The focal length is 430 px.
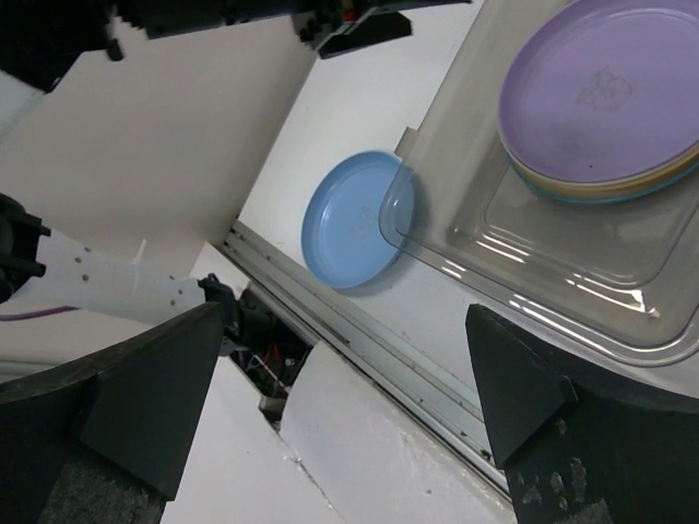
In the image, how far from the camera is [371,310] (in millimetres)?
558

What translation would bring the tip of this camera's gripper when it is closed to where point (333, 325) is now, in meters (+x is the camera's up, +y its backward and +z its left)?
(-0.074, -0.447, 0.030)

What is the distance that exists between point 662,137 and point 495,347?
1.087 feet

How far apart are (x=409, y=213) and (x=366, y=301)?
14.4 cm

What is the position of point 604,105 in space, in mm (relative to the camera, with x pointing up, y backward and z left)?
(137, -378, -219)

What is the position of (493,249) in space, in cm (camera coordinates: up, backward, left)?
(1.0, -47.0, -14.7)

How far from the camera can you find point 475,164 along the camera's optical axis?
513 mm

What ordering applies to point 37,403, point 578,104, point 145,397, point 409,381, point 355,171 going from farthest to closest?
point 355,171 → point 409,381 → point 578,104 → point 145,397 → point 37,403

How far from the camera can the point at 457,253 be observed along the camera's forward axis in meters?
0.497

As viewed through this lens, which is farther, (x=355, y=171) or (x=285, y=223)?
(x=285, y=223)

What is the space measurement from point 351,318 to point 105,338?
51.3cm

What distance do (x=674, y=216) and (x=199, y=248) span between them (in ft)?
2.537

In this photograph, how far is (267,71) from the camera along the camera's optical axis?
0.815 m

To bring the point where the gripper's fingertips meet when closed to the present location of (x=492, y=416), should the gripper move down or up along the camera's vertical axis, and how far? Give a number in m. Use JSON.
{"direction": "down", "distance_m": 0.026}

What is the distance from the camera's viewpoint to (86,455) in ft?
0.252

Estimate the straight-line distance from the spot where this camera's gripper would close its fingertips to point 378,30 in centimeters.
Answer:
27.9

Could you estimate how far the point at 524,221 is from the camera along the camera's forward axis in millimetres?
455

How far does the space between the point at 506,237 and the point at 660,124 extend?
0.170 meters

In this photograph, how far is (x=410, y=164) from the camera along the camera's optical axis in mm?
462

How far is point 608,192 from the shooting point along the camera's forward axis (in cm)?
37.4

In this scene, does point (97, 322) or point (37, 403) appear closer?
point (37, 403)

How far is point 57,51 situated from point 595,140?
15.95 inches

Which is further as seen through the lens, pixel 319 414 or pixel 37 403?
pixel 319 414

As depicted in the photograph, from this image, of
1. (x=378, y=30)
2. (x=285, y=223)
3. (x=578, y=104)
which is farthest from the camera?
(x=285, y=223)

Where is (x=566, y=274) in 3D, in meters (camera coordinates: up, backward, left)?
(-0.015, -0.414, -0.201)

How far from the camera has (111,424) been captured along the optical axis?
0.277ft

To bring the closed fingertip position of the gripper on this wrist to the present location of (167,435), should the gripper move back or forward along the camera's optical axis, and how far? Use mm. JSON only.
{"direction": "back", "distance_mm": 41}
